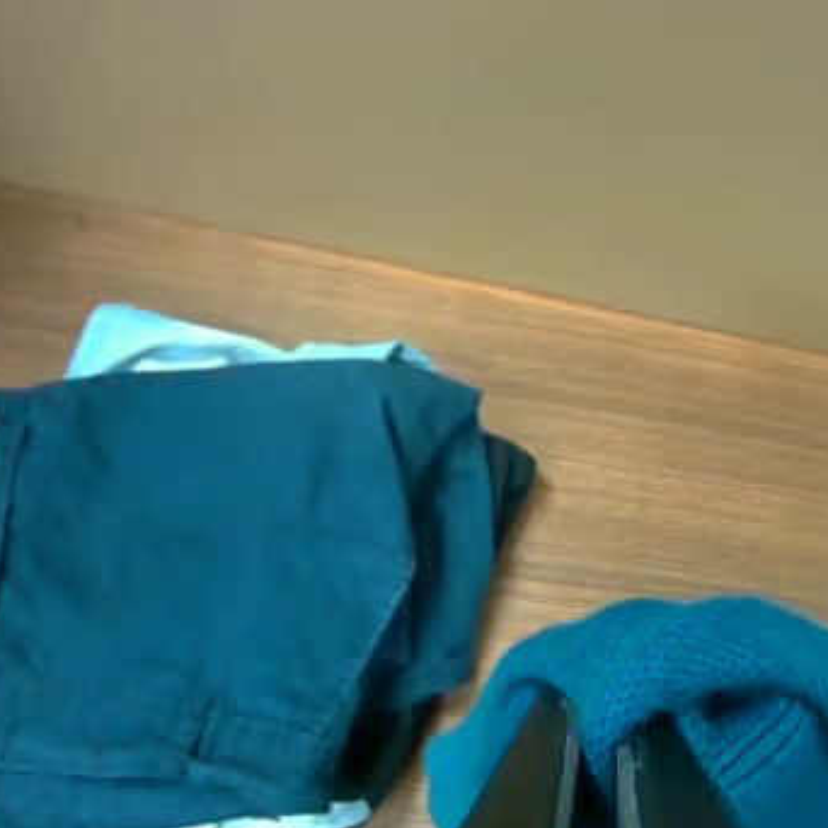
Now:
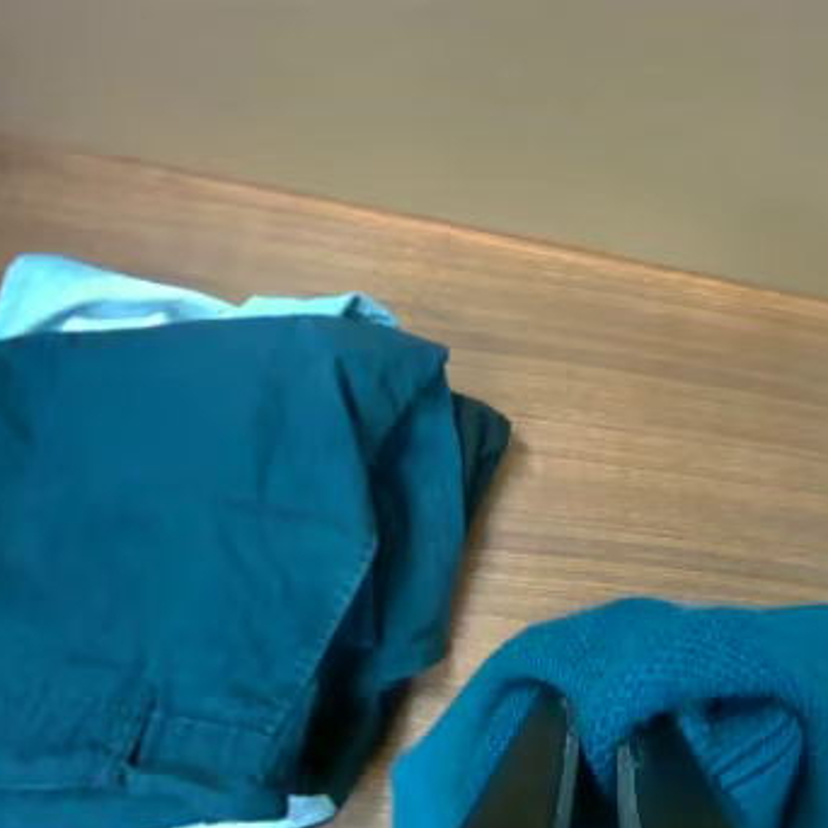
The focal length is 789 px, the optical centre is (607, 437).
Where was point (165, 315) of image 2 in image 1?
[226, 358]
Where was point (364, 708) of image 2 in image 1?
[399, 719]
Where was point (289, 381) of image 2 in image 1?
[340, 417]
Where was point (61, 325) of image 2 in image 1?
[135, 366]
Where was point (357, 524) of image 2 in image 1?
[398, 546]
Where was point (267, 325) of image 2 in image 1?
[319, 367]
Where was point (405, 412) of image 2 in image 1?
[441, 448]
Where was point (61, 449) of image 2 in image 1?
[134, 474]
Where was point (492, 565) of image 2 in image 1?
[518, 593]
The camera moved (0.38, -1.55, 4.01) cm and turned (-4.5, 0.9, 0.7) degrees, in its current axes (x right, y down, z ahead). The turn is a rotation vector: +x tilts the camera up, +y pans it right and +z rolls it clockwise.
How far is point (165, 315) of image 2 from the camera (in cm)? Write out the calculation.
Same point in image 1: (226, 358)
Lens distortion: small
Corrected for the turn = (226, 358) rotated by (4.5, -0.9, -0.7) degrees = (205, 299)
Disparity in x = 205 − 165 = 40 px
Pixels from centre = 205 − 607 = -402 px
Depth = (focal length × move right − pixels from centre × move ahead) ÷ disparity = (789 × 0.38 − (-402) × 4.01) ÷ 40 = (299.82 − (-1612.02)) ÷ 40 = 1911.84 ÷ 40 = 47.8 cm
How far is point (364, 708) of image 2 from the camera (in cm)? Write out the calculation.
Same point in image 1: (399, 719)
Lens distortion: small
Corrected for the turn = (399, 719) rotated by (4.5, -0.9, -0.7) degrees = (394, 654)
Disparity in y = 654 − 708 = -54 px
Pixels from centre = 654 − 437 = 217 px
Depth = (focal length × move down − pixels from centre × move ahead) ÷ disparity = (789 × (-1.55) − 217 × 4.01) ÷ (-54) = (-1222.95 − 870.17) ÷ (-54) = -2093.12 ÷ (-54) = 38.8 cm
